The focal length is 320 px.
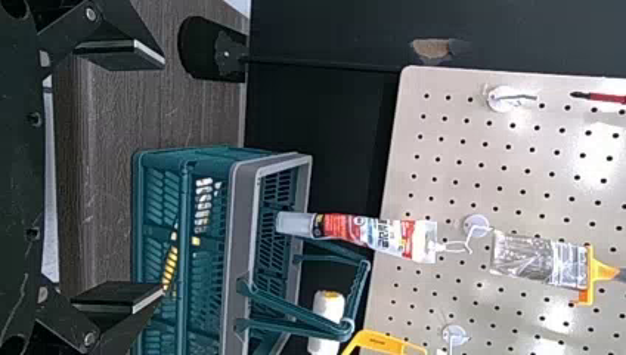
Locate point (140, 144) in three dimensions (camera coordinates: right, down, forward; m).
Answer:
(-0.202, -0.038, 0.373)

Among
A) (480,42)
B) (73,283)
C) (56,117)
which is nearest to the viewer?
(56,117)

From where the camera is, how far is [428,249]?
38.3cm

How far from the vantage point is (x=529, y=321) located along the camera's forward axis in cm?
45.0

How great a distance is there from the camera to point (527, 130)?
1.375 feet

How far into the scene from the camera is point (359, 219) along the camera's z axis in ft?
1.33

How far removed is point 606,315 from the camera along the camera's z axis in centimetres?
42.0

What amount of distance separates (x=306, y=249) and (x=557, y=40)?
1.588 feet

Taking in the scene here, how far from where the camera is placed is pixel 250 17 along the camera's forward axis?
22.13 inches

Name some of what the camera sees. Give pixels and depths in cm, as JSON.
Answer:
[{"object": "tube", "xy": [355, 231], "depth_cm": 40.3}]

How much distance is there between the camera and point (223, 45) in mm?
494

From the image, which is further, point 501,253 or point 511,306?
point 511,306

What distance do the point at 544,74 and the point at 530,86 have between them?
2.0cm

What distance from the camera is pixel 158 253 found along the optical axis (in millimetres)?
386

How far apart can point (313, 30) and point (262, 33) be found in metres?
0.10

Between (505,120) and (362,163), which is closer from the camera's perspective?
(505,120)

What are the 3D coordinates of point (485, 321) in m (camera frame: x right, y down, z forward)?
(0.253, 0.215, 0.467)

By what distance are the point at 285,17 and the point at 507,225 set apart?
18.92 inches
